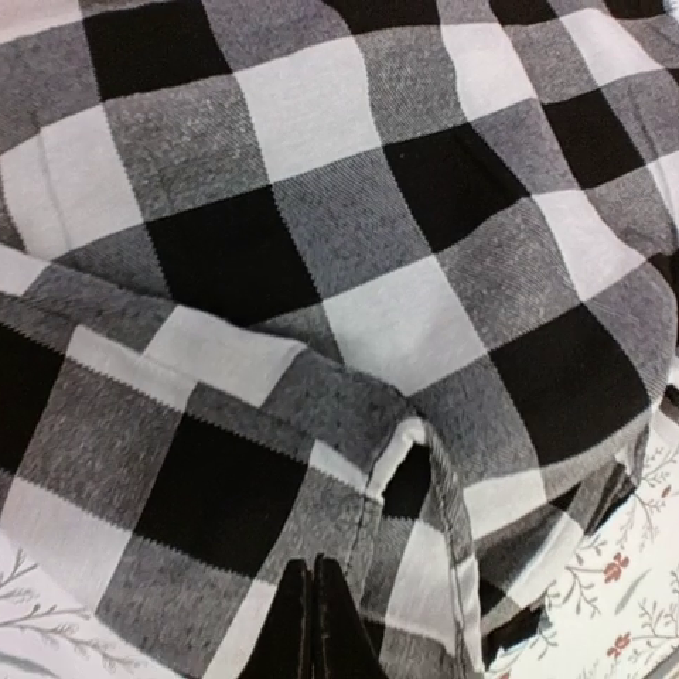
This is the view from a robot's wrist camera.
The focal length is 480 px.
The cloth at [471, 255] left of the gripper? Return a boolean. False
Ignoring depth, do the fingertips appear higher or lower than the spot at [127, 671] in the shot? Higher.
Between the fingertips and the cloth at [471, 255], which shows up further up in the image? The cloth at [471, 255].
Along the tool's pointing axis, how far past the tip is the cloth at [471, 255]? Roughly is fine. 8 centimetres.
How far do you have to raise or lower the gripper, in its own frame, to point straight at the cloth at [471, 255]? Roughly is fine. Up 5 centimetres.
